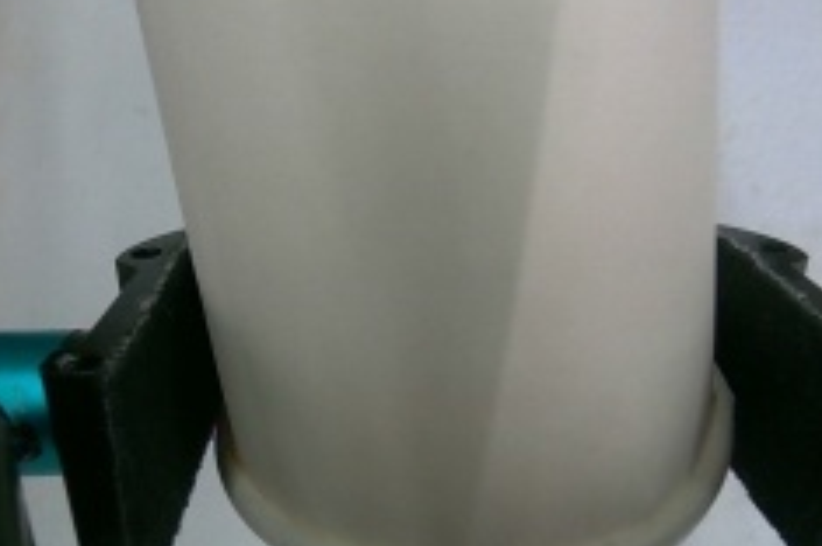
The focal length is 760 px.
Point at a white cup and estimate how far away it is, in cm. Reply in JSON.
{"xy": [435, 61], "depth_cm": 6.4}
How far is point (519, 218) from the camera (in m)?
0.069
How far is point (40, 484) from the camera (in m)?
0.179
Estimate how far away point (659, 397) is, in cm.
8.1
